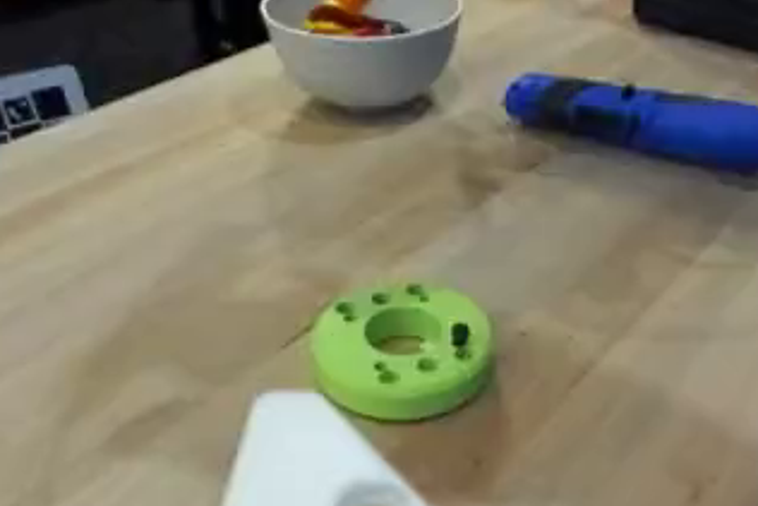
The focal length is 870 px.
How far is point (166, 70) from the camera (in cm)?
299.8
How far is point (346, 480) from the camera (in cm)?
13.6
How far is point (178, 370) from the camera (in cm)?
43.1
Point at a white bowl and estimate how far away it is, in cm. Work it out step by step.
Location: (356, 70)
Endpoints: (273, 47), (453, 38)
Span in the image = √((453 - 273)² + (47 - 38)²) = 180 px
Actual span ≈ 13.0 cm
Depth = focal length · actual span / span in the image = 870 · 13.0 / 180 = 62.8 cm
